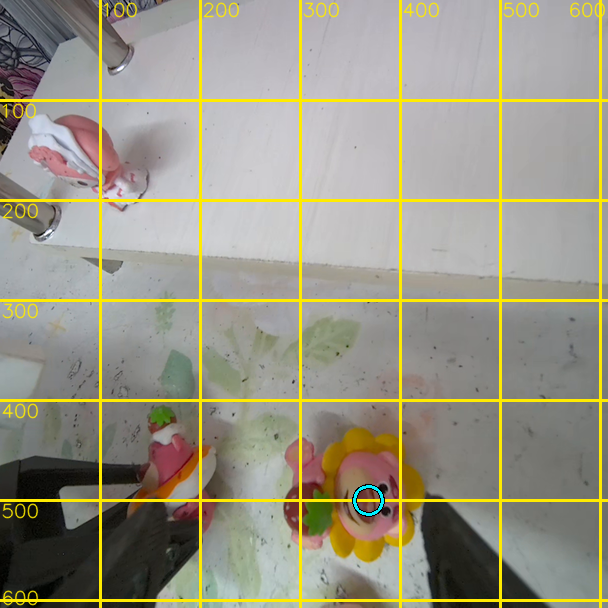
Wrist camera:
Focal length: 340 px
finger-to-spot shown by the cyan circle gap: 7.4 cm
